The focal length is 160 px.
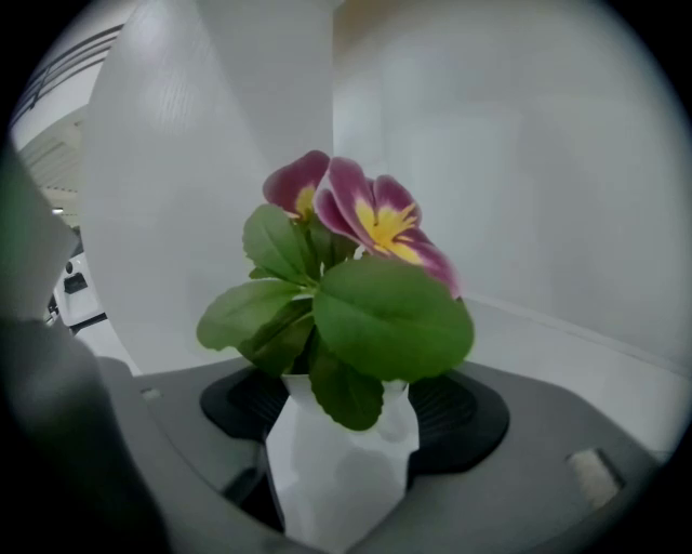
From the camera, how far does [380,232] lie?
0.286 feet

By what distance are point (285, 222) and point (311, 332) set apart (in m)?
0.061

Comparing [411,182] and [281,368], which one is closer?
[281,368]

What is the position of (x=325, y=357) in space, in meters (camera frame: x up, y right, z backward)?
(-0.044, -0.011, -0.078)

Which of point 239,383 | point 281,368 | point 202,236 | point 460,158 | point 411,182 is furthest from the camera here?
point 202,236

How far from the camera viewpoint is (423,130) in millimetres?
136

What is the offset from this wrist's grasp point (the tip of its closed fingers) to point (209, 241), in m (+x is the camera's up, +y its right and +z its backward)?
(0.114, -0.269, -0.159)

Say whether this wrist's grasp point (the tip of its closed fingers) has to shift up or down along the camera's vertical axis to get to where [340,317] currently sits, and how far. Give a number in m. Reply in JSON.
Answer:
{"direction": "up", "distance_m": 0.034}

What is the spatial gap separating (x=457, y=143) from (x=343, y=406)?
235 mm

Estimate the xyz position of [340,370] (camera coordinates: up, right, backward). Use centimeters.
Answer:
(-5.0, -0.4, -7.6)

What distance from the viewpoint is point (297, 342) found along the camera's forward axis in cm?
8.1

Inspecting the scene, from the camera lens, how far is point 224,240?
0.922 feet

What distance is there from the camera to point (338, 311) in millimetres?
69

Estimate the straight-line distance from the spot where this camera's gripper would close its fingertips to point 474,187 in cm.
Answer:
19.6

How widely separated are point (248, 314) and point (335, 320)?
0.146ft

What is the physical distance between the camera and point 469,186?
0.134 metres

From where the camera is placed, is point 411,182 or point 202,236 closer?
point 411,182

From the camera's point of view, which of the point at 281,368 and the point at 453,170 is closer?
the point at 281,368

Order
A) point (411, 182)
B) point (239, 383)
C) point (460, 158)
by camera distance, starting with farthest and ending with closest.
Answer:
point (411, 182) > point (460, 158) > point (239, 383)

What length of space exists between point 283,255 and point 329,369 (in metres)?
0.064

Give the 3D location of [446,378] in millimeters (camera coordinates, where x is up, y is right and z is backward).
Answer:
(-52, 48, -66)

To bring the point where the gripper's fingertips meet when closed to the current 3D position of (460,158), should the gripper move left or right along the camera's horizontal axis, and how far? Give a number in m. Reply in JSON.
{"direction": "right", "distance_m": 0.119}

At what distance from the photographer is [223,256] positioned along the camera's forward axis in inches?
11.25

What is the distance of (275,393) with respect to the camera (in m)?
0.084

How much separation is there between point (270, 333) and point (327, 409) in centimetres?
5.4

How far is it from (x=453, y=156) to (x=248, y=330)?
22.3cm

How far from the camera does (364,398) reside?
74 mm
